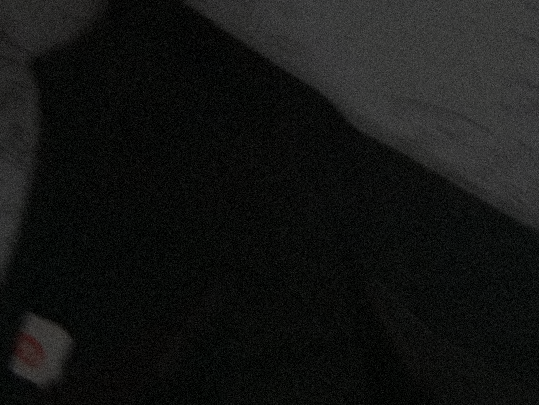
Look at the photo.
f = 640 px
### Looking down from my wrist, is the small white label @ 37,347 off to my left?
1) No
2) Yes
2

